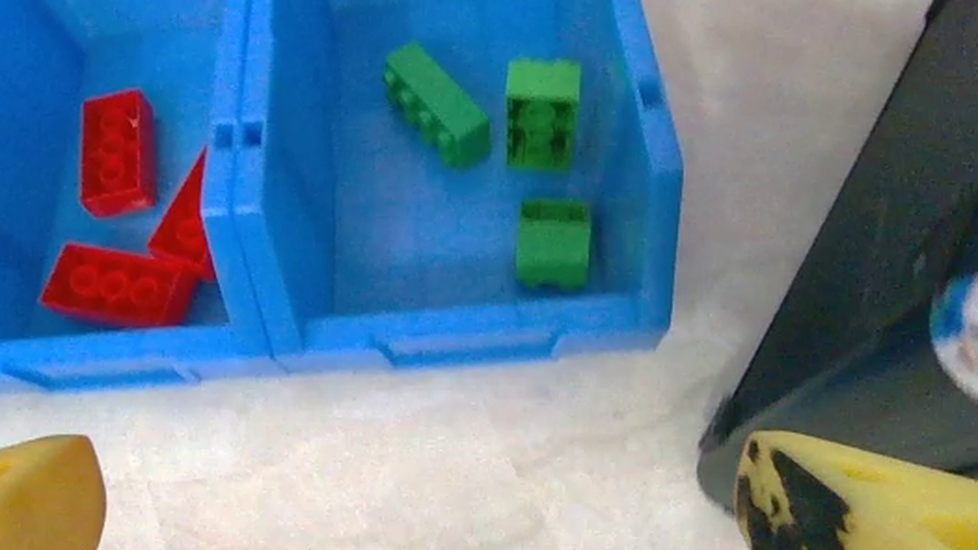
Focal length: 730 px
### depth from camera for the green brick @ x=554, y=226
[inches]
About 12.7in from the camera.

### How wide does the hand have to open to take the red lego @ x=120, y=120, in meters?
Just about 0.037m.

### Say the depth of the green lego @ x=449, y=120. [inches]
Looks like 13.9in.

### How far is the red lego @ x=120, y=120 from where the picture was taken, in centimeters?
I'd say 38.6cm.

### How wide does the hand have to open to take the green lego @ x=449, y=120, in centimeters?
Around 2.9cm across.

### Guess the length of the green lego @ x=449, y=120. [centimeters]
Maybe 7.2cm.

